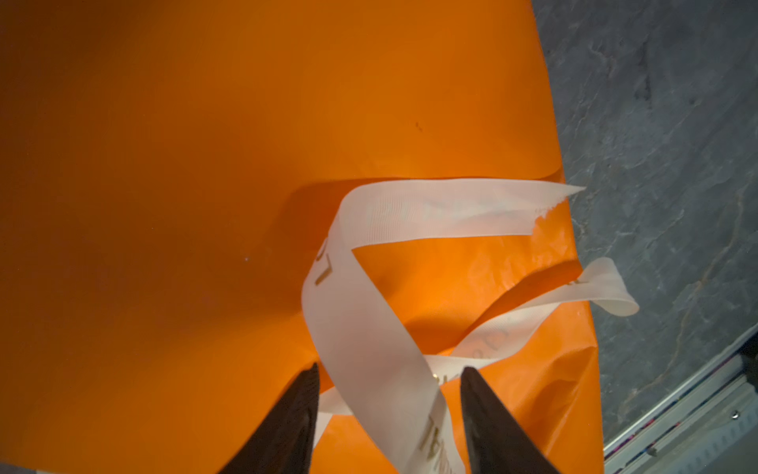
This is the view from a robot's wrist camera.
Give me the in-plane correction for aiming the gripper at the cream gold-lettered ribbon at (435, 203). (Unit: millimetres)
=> right: 24, then up: 47
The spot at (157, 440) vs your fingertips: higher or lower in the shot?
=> lower
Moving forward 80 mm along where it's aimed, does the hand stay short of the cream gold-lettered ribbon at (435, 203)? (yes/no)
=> no
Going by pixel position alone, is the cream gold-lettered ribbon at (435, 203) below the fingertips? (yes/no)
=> no
